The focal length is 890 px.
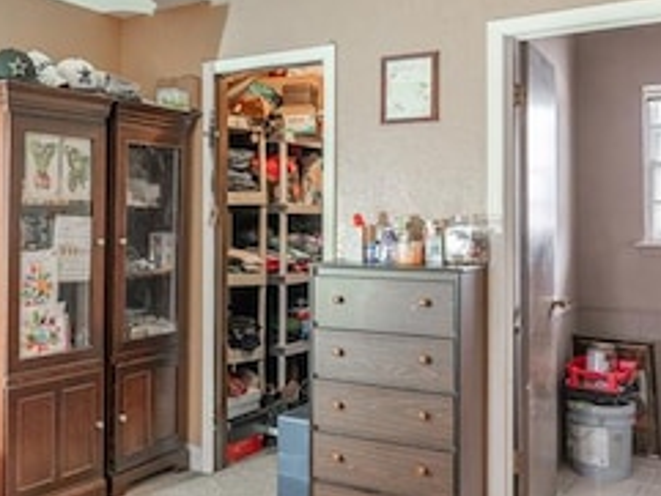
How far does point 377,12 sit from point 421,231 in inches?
38.9

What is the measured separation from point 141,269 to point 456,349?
5.09ft

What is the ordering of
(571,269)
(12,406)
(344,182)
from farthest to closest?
(571,269), (344,182), (12,406)

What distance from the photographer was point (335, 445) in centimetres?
371

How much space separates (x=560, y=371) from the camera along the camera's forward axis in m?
4.85

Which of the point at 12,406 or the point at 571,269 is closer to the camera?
the point at 12,406

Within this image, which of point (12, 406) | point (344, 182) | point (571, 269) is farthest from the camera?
point (571, 269)

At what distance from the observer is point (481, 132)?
3.80m

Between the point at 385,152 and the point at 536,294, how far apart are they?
88 centimetres

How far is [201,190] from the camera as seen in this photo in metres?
4.49

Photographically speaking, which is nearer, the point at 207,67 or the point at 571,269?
the point at 207,67

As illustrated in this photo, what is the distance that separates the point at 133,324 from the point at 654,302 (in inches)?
114

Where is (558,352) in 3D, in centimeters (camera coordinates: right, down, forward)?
(106, 49, 468)

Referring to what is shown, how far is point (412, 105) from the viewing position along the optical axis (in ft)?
12.9

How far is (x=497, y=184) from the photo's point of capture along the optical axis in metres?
3.77

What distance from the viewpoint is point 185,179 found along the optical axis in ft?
14.7

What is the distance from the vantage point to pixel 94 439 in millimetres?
3894

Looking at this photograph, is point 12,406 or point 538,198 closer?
point 12,406

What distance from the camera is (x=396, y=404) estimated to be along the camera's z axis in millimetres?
3600

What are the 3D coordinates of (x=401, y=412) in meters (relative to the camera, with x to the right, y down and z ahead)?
(0.25, 0.62, 3.59)

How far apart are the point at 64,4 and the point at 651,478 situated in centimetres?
376

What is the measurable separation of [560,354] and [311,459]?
65.4 inches

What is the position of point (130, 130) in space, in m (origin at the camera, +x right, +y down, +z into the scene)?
(-0.93, -0.55, 4.04)
